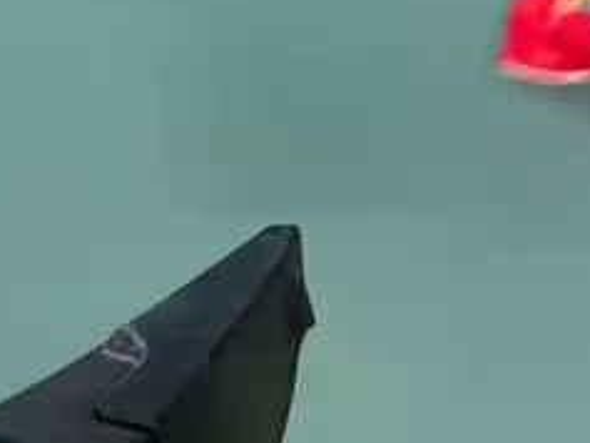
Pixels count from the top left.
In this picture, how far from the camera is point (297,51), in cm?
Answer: Its depth is about 22.4 centimetres.
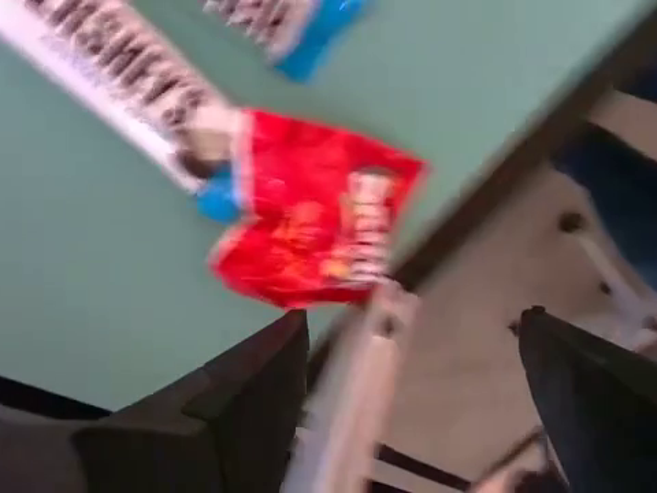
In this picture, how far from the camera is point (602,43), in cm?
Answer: Its depth is about 16.0 centimetres.
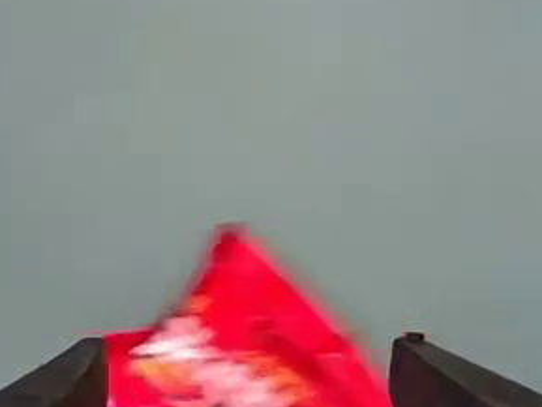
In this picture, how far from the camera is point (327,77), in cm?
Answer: Its depth is about 21.9 centimetres.
